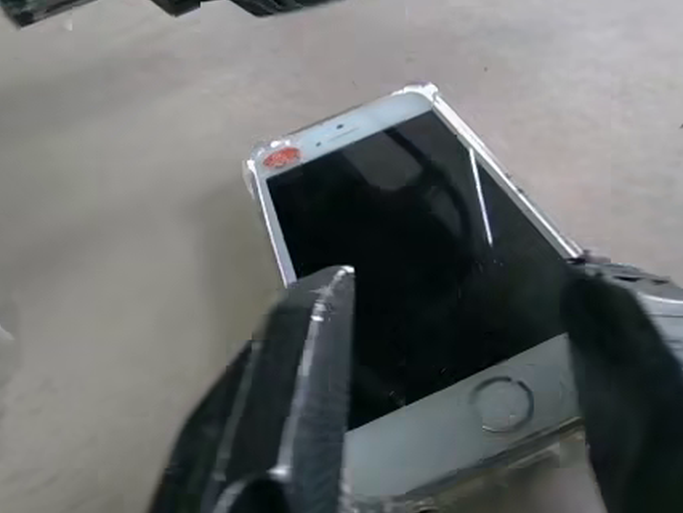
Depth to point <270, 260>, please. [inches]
6.7

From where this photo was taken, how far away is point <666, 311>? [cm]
7.0

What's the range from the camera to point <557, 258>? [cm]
11.3

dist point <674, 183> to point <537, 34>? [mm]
94

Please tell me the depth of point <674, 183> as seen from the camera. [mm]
140

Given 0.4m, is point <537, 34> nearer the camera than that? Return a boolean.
true

